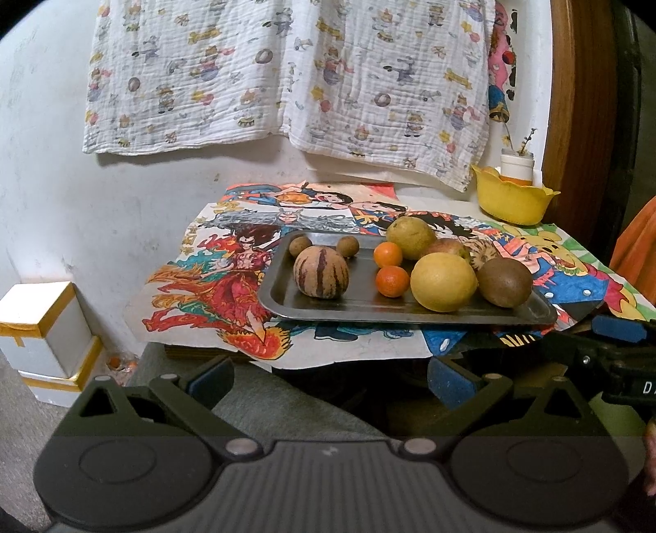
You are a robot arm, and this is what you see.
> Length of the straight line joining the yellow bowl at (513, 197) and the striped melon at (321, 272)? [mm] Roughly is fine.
They're about 506mm apart.
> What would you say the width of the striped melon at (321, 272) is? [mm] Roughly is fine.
Just about 51mm.
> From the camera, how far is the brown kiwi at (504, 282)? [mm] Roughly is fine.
It's about 272mm away.
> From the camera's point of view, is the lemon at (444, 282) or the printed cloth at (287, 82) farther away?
the printed cloth
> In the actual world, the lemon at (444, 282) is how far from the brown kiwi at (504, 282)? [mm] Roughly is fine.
Just about 81mm.
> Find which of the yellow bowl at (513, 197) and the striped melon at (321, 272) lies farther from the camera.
The yellow bowl.
